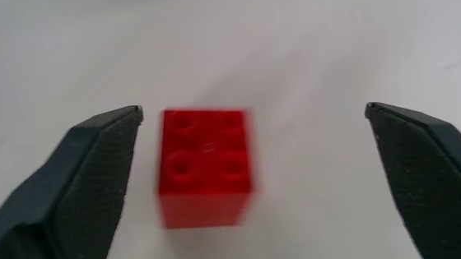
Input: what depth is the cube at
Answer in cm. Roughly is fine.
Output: 11 centimetres.
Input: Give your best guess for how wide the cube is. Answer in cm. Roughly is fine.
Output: 3 centimetres.
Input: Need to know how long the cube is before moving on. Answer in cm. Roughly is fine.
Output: 5 centimetres.
